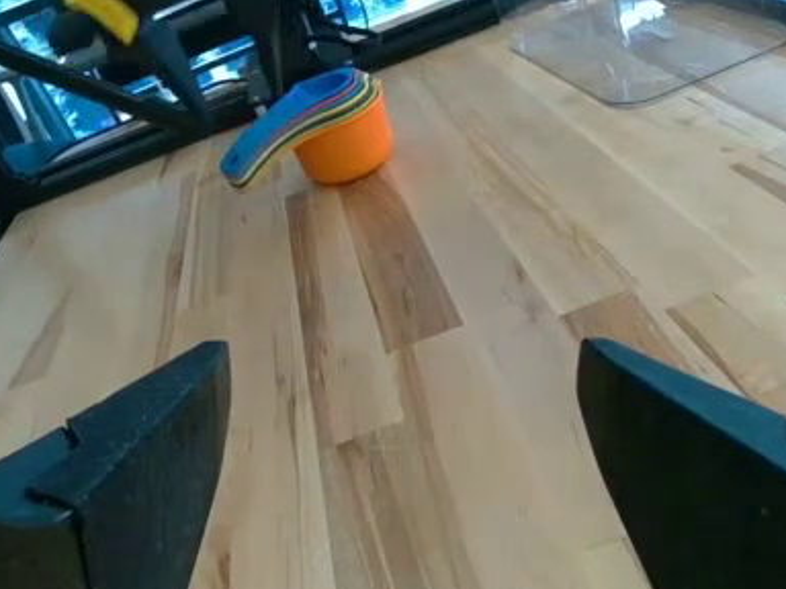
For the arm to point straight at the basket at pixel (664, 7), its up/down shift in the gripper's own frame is 5.6cm up.
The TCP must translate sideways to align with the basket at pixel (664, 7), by 20.7cm to the right.
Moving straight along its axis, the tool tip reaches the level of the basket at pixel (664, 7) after 39.2cm.
